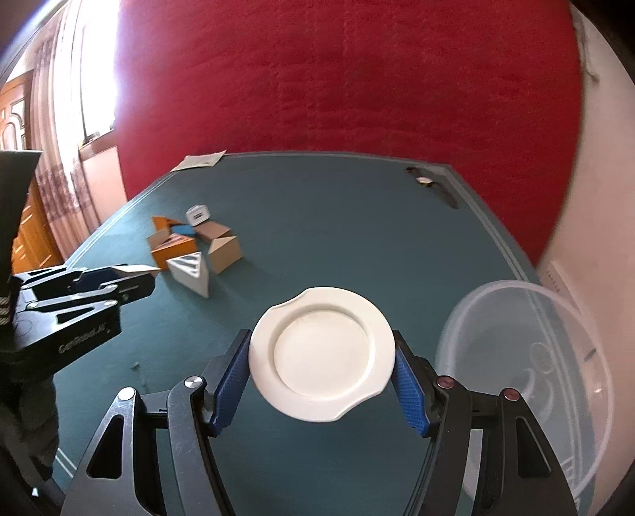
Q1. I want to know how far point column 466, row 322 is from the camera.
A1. 16.6 centimetres

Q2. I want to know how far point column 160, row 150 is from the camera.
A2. 66.3 centimetres

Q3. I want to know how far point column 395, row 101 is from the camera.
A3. 49.5 centimetres

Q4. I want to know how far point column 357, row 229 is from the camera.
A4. 31.6 centimetres

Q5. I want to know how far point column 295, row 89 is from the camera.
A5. 51.6 centimetres

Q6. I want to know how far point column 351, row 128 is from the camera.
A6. 56.4 centimetres

